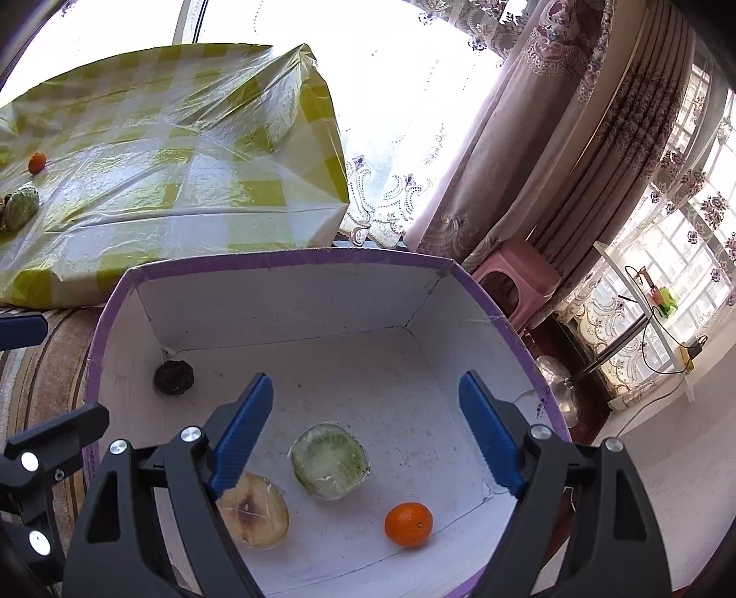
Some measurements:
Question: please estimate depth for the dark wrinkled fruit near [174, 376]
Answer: 19.8 centimetres

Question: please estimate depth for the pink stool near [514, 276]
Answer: 92.5 centimetres

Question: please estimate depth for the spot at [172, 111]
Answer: 34.4 centimetres

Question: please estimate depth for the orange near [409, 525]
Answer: 17.0 centimetres

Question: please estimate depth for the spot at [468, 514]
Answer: 21.0 centimetres

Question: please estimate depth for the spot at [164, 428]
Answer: 17.9 centimetres

